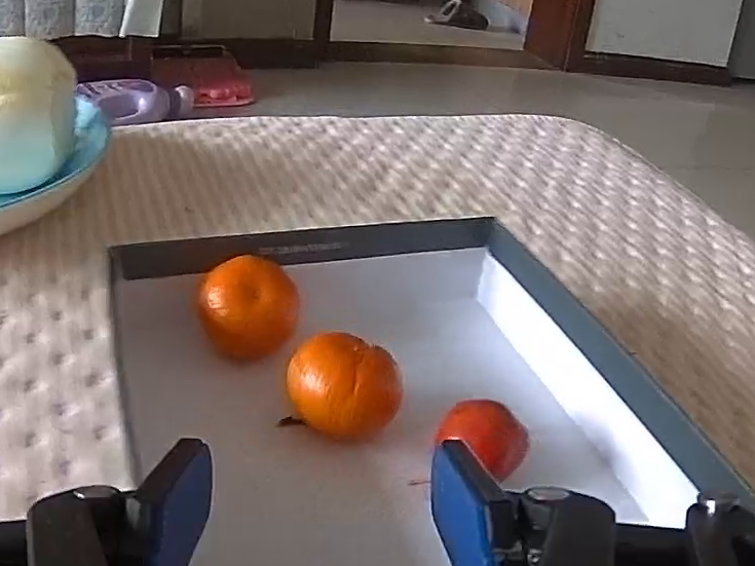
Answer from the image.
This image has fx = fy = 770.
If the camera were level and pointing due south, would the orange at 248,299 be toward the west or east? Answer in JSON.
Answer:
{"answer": "east"}
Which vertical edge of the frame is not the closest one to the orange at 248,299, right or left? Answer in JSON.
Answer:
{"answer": "right"}
